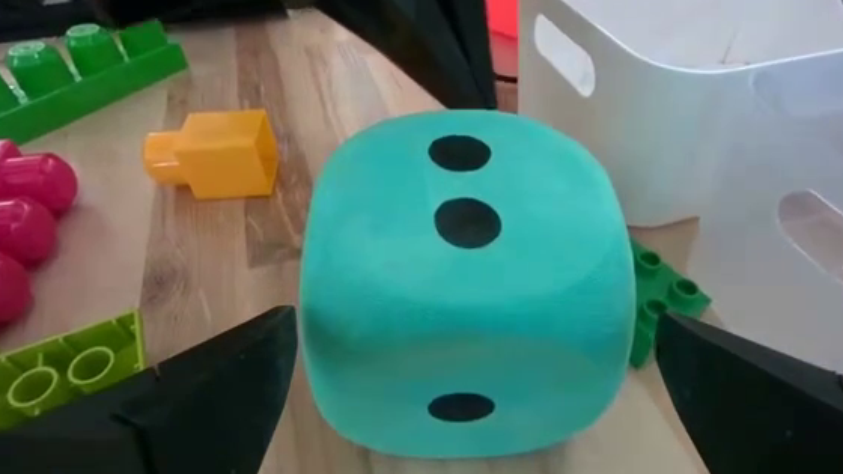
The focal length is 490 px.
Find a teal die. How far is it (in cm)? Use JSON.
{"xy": [462, 280], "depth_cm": 10.5}
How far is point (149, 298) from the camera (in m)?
0.200
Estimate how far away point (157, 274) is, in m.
0.209
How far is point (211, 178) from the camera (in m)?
0.232
